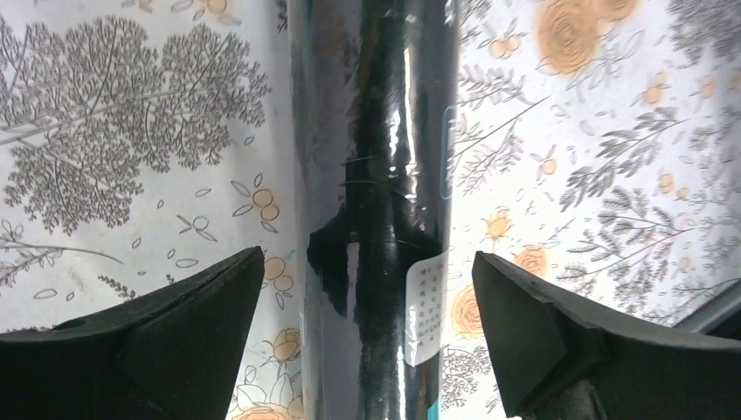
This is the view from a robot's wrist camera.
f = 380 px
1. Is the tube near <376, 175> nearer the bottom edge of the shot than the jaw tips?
no
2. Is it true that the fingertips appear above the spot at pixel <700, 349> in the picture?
yes
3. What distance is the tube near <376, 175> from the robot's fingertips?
~1.7 in
